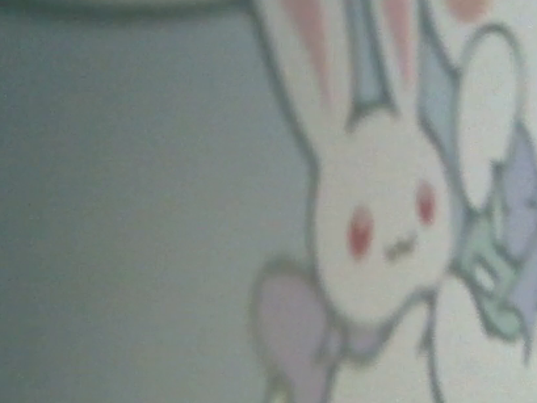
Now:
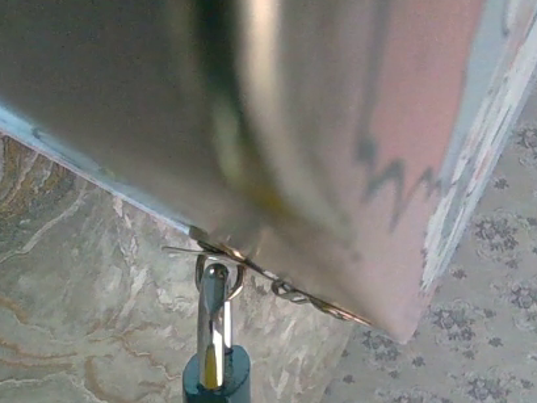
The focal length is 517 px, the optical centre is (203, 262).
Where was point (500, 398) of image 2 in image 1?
out of view
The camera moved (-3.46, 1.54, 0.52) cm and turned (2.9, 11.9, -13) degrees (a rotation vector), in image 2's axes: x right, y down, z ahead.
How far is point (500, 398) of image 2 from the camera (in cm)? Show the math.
Same point in image 1: out of view, so can't triangulate
Depth by eye ~ 58.0 cm
